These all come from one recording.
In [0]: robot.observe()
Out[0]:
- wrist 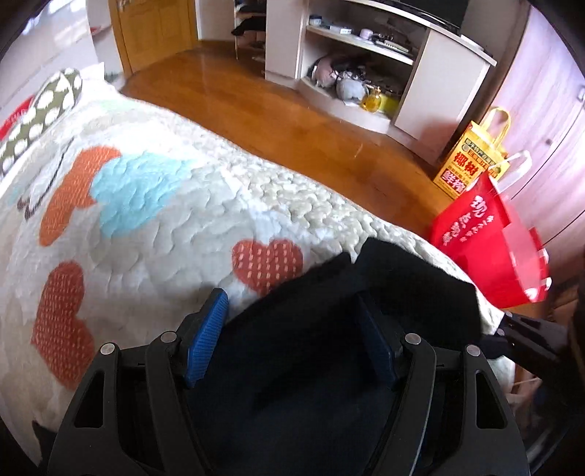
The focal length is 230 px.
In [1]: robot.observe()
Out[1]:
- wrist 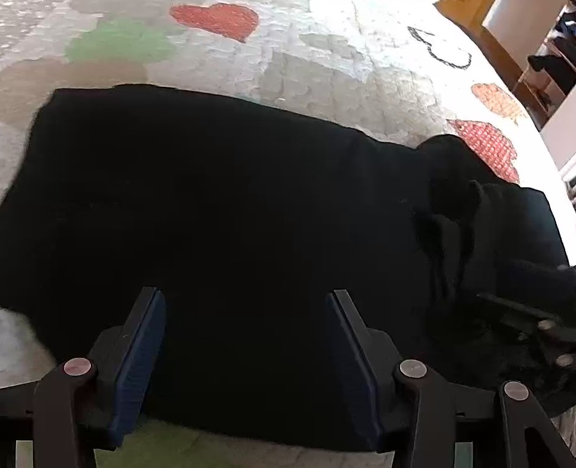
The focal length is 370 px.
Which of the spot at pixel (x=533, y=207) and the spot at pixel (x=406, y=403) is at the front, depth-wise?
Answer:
the spot at pixel (x=406, y=403)
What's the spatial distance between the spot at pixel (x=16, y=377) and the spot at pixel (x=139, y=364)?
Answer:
3.5 inches
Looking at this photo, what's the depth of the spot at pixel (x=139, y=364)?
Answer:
3.3 inches
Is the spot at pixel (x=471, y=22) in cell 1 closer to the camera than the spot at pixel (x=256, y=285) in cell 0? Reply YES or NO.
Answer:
NO
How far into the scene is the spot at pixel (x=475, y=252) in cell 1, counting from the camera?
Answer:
7.7 inches
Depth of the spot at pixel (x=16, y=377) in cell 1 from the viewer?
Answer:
4.6 inches
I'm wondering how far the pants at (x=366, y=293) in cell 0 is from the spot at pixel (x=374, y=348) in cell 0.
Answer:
1.3 inches
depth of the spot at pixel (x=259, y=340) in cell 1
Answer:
5.8 inches
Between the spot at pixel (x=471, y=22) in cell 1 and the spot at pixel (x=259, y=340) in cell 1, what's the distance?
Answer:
134.0 inches
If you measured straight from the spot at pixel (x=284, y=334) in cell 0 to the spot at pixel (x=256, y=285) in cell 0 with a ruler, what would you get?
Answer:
1.3 inches
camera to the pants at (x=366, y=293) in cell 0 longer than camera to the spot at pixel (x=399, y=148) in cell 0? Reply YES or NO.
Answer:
NO
